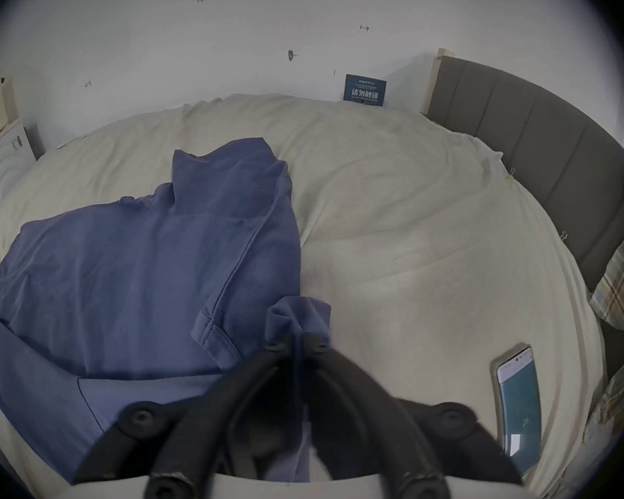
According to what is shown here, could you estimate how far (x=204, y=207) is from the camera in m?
0.195

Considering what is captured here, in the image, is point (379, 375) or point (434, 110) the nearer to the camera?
point (379, 375)

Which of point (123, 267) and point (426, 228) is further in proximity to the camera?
point (426, 228)

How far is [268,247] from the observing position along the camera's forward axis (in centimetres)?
17.1

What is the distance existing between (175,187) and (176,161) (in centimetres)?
6.8

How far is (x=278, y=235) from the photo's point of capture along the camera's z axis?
0.588 ft

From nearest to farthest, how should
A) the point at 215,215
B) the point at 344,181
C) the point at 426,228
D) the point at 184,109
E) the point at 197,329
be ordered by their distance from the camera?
the point at 197,329, the point at 215,215, the point at 426,228, the point at 344,181, the point at 184,109

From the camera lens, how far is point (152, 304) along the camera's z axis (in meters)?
0.133

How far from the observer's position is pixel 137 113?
0.590 metres

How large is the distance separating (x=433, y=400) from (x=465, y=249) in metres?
0.171

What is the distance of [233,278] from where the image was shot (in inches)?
5.90

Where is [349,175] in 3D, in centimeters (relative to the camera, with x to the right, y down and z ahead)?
(5.2, -10.1, 27.8)

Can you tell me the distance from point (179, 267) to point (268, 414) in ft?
0.460

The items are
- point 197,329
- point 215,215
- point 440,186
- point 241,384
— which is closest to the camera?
point 241,384

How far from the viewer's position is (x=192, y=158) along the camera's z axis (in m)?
0.247

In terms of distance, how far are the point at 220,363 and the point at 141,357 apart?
0.214ft

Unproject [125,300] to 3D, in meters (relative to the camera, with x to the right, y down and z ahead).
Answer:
(-0.155, 0.045, 0.128)

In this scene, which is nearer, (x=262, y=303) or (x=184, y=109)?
(x=262, y=303)

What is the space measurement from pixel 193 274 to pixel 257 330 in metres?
0.071

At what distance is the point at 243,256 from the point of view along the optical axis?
162mm

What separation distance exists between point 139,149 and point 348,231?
18.06 inches

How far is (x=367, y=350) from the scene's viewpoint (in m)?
0.146

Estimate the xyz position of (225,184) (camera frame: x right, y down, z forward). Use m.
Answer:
(-0.096, -0.072, 0.215)
